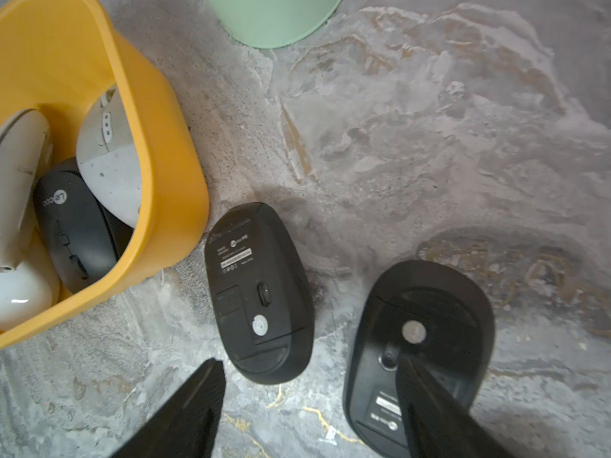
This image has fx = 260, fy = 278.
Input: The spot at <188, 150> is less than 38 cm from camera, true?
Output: yep
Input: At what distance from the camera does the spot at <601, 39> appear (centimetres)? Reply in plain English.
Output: That's 13.1 cm.
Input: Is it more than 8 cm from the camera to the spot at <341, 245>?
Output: yep
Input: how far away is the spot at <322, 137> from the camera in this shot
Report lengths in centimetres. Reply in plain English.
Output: Its depth is about 16.7 cm.
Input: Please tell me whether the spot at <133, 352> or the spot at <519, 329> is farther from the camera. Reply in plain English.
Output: The farther one is the spot at <133, 352>.
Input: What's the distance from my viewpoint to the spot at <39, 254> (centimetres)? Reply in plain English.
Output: That's 19.5 cm.
